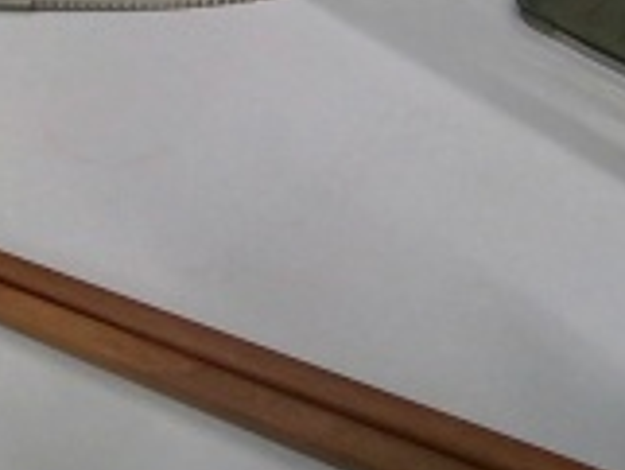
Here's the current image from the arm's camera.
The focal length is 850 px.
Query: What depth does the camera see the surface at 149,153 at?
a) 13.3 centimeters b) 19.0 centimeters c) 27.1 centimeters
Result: b
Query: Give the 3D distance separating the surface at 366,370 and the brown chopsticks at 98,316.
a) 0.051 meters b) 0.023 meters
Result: a
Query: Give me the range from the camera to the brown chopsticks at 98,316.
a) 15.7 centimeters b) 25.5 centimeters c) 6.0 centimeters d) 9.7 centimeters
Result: a
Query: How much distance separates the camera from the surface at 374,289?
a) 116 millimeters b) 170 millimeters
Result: b
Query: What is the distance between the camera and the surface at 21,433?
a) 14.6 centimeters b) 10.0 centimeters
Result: a
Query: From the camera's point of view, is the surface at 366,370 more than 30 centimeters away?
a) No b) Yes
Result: a
